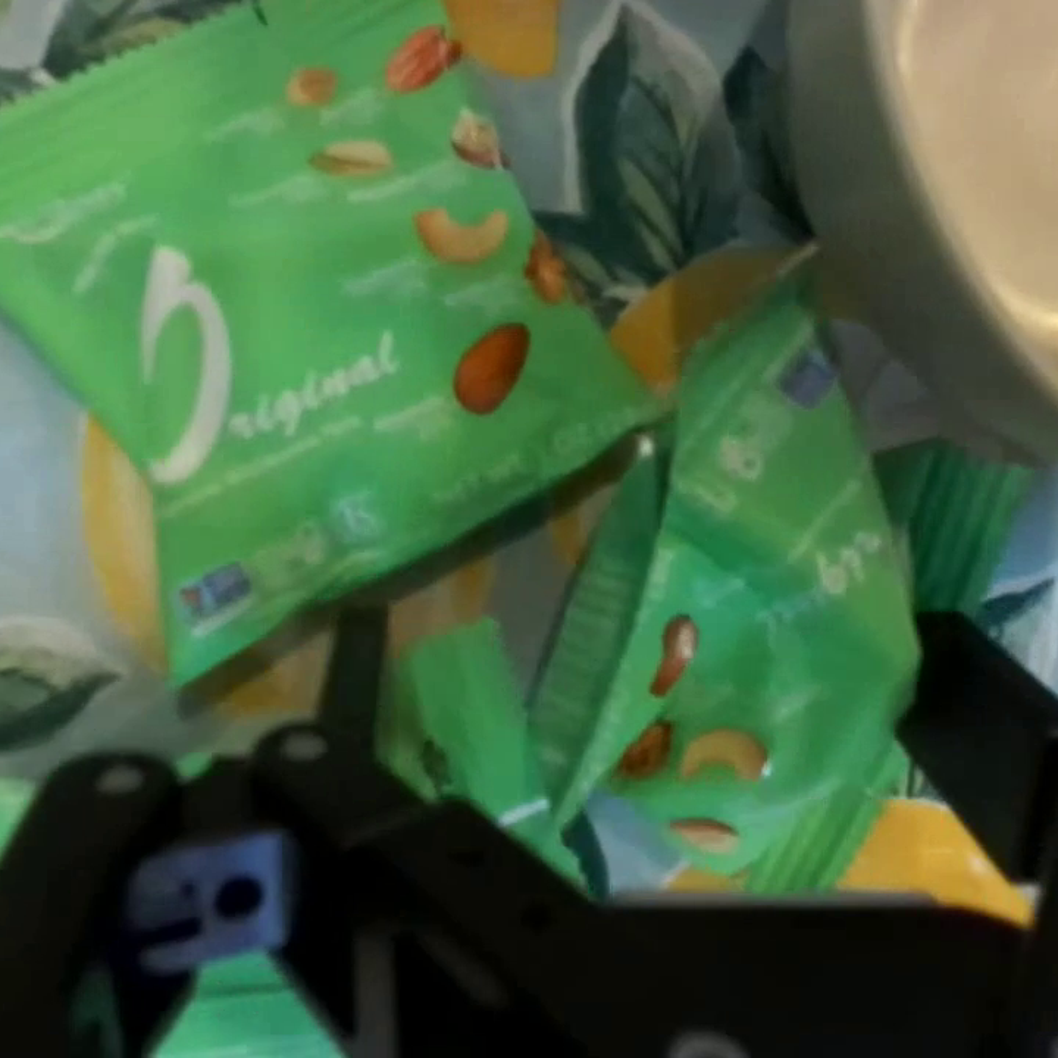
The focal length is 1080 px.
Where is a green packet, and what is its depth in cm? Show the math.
Pixel: (234, 218)
Edges: (83, 402), (505, 171)
Apparent size = √((505 − 83)² + (402 − 171)²) = 481 px
Real size ≈ 7.2 cm
Depth = focal length × real size / apparent size = 1080 × 7.2 / 481 = 16.2 cm
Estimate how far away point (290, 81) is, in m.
0.17
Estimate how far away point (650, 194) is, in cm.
18.1
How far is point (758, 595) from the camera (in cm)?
15.0
